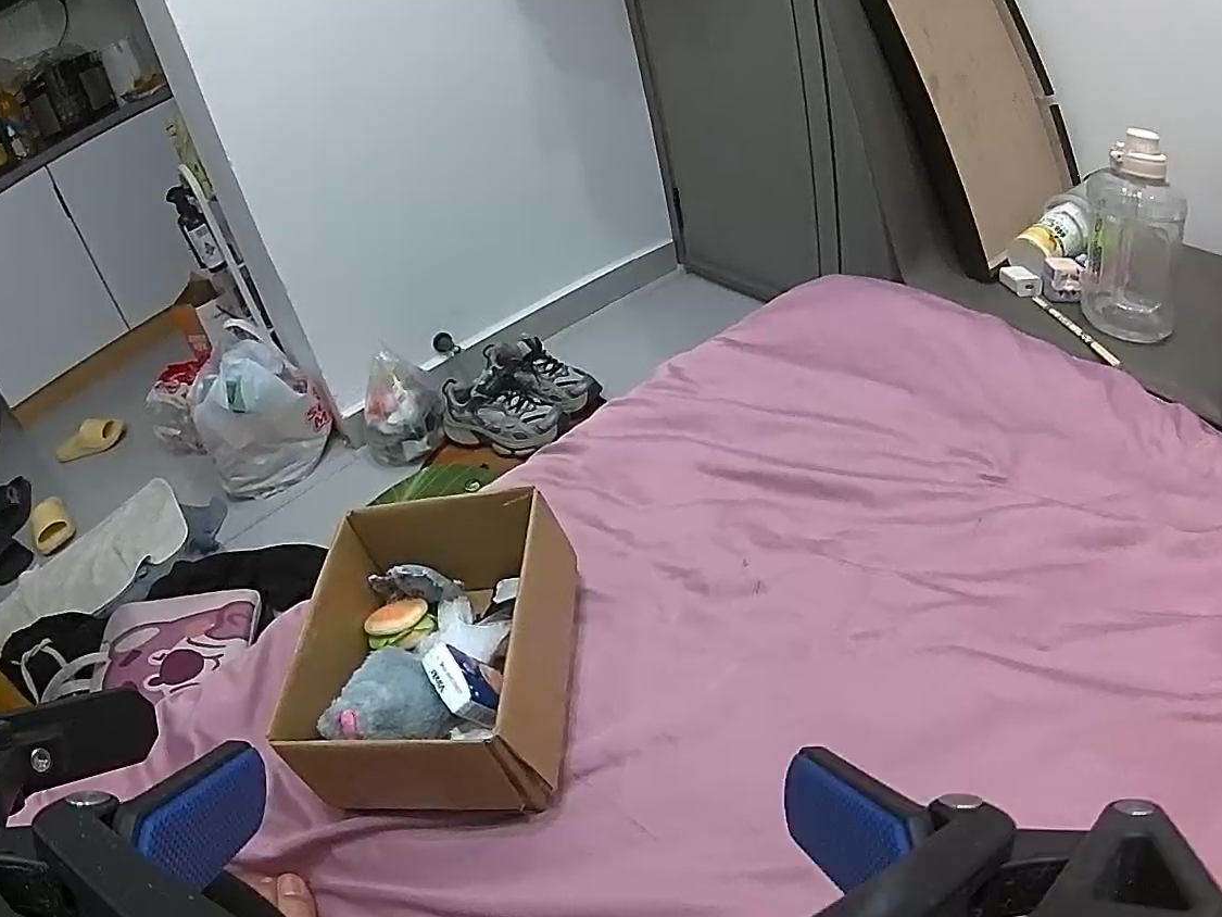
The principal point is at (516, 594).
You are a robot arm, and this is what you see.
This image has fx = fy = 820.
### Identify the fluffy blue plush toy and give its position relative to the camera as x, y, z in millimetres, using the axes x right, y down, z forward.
(-79, 85, 473)

